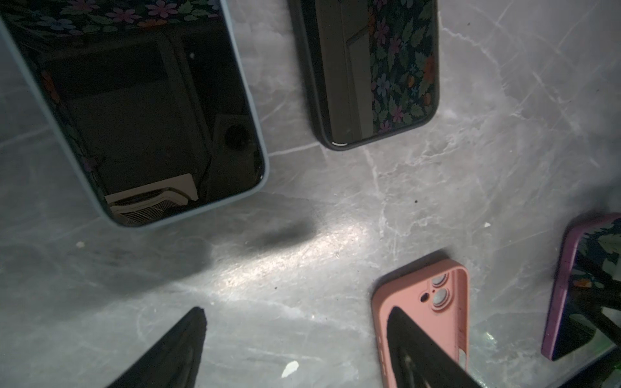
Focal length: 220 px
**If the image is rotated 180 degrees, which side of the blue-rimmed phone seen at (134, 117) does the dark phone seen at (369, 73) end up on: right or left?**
left

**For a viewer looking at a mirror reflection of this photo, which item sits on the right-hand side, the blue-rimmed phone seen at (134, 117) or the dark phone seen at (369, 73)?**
the blue-rimmed phone

